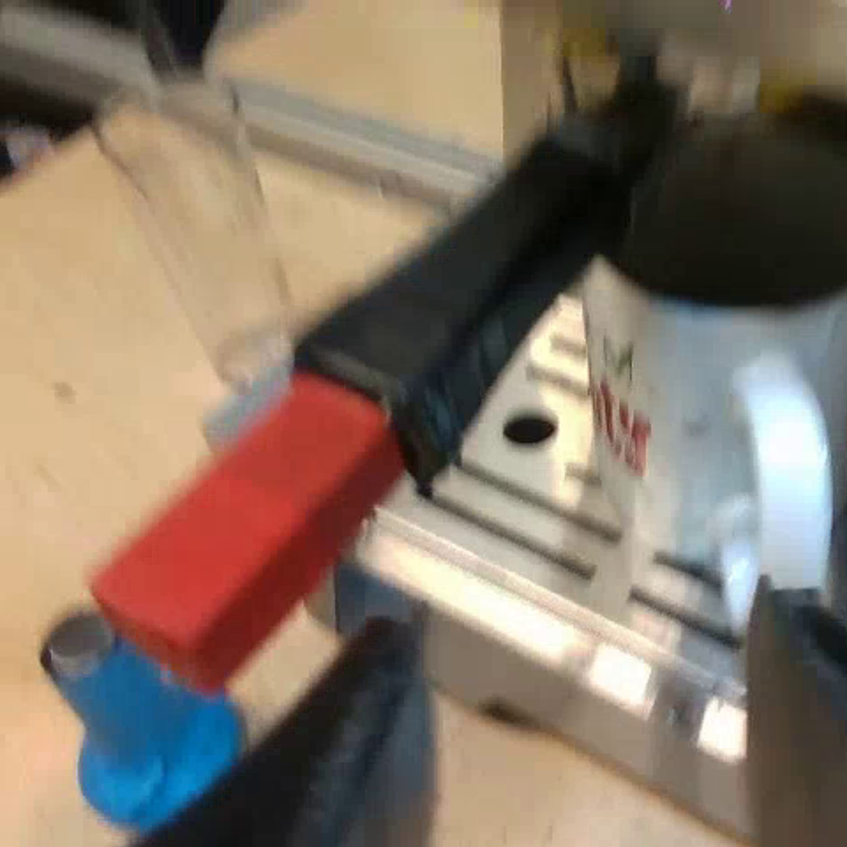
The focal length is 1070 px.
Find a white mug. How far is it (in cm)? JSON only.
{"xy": [736, 316], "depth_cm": 25.2}
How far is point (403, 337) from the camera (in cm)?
18.7
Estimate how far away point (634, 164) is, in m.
0.235
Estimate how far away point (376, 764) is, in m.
0.093
